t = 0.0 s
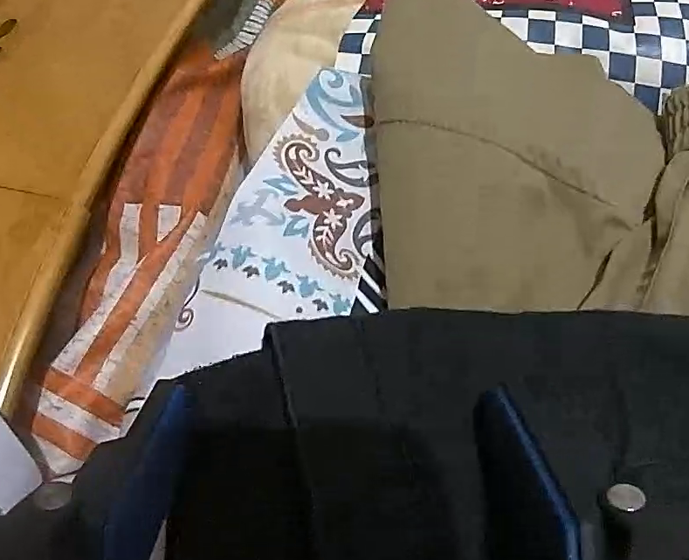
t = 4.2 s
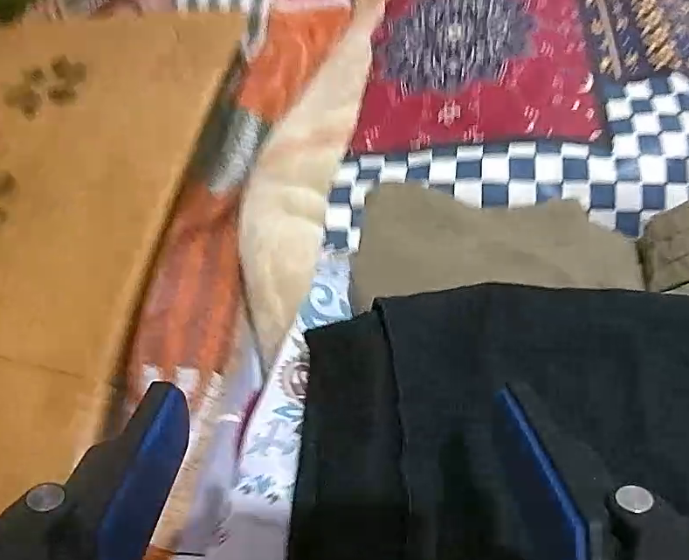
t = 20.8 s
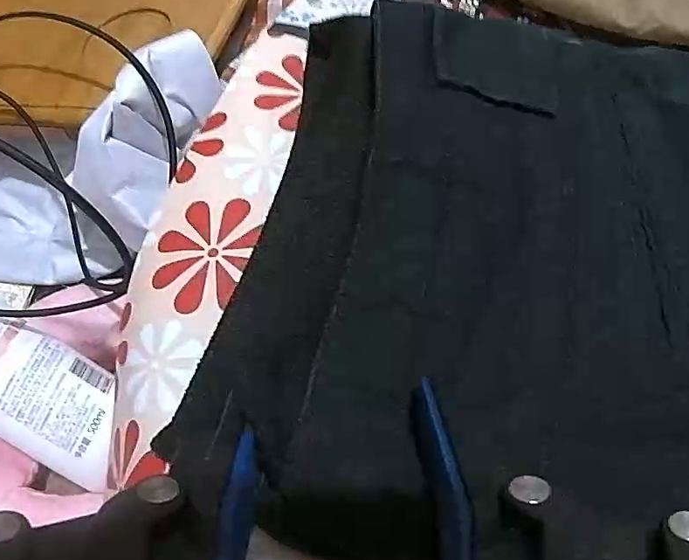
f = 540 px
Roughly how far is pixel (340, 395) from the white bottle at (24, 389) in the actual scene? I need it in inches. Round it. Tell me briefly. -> Somewhere around 8 inches.
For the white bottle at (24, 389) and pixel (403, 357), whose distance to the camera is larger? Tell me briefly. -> The white bottle at (24, 389) is deeper.
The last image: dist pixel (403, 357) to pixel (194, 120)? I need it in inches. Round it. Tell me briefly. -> Approximately 10 inches.
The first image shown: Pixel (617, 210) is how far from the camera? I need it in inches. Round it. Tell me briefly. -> 6 inches or so.
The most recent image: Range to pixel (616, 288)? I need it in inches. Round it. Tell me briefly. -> The depth is 5 inches.
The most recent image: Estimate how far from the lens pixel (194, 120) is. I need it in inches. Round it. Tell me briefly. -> That's 12 inches.
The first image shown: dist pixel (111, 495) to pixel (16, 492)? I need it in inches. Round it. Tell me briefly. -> It comes to 7 inches.
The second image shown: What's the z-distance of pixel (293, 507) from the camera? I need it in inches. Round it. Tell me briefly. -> Somewhere near 6 inches.
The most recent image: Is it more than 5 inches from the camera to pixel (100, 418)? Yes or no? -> yes
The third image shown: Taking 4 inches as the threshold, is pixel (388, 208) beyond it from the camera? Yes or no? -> yes
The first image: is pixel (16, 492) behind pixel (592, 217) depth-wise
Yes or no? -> yes
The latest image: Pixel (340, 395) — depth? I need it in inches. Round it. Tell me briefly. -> Depth: 4 inches.
